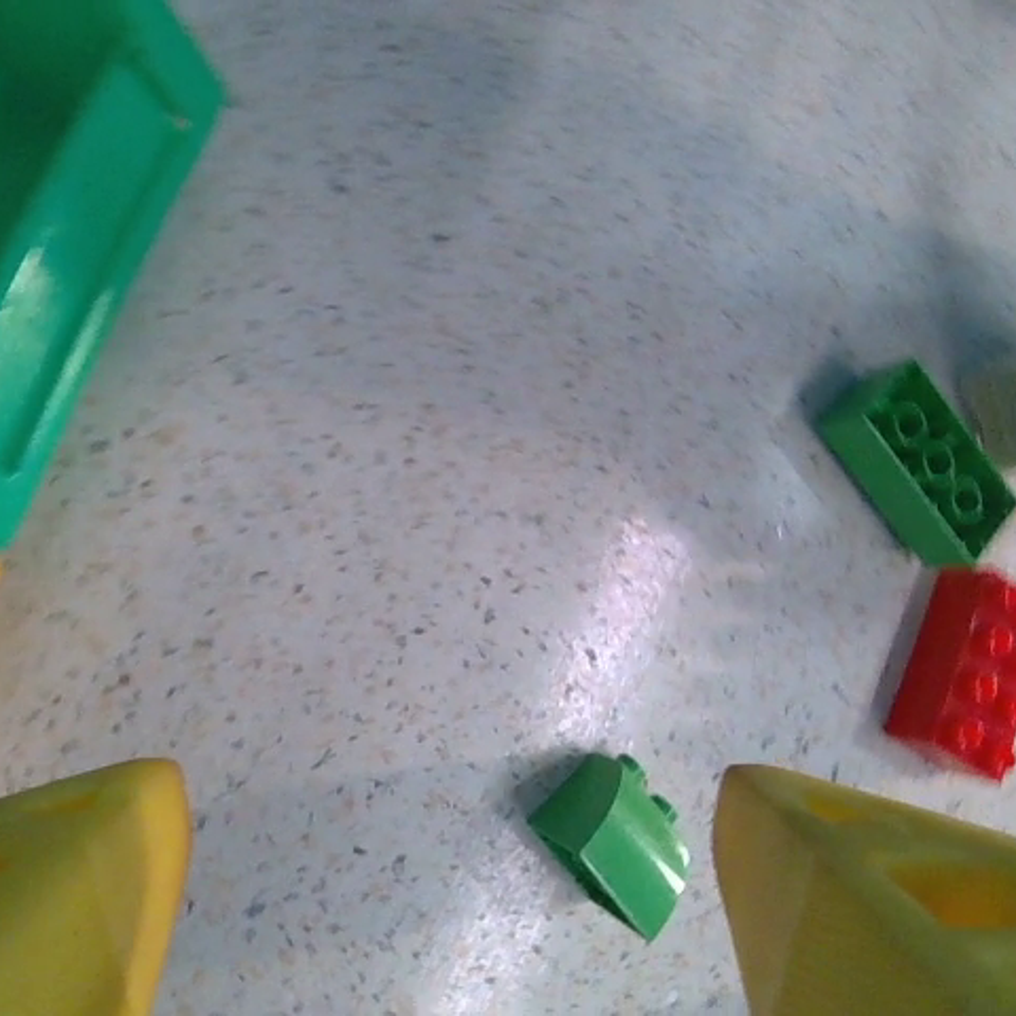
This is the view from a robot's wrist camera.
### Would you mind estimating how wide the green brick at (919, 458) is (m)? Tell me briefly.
Roughly 0.038 metres.

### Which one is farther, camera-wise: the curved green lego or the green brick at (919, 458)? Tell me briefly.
My answer is the green brick.

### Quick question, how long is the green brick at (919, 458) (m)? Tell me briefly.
My estimate is 0.068 metres.

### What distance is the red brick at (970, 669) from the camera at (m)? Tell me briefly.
Roughly 0.262 metres from the viewpoint.

